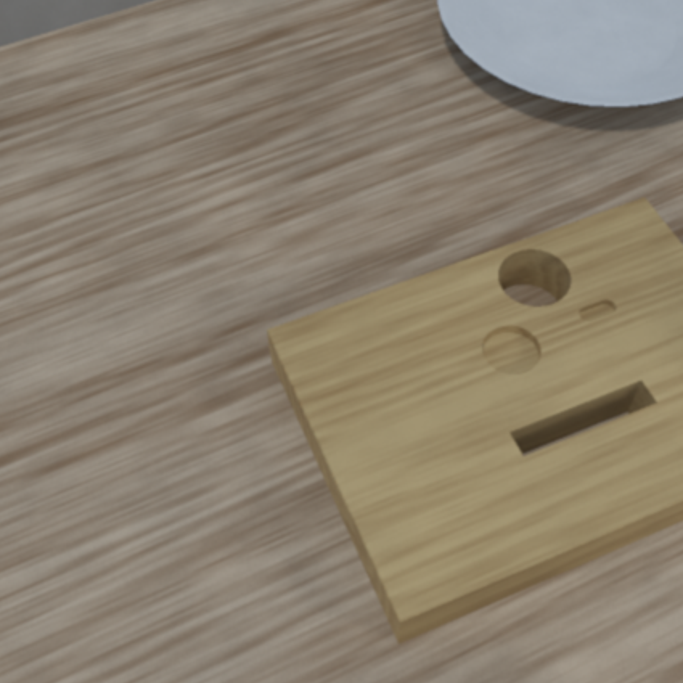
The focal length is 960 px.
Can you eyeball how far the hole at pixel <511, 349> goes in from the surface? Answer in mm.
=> 5
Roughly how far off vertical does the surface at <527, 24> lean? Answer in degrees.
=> 90
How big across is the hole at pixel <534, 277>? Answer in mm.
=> 32
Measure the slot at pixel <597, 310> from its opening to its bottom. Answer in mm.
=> 3
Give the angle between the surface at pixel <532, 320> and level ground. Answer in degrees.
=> 1
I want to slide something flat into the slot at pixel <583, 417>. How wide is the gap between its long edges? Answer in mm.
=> 12
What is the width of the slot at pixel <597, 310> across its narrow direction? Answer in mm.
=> 7
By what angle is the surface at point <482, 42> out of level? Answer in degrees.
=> 30
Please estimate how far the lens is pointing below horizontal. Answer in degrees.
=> 56
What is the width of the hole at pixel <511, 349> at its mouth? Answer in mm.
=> 24
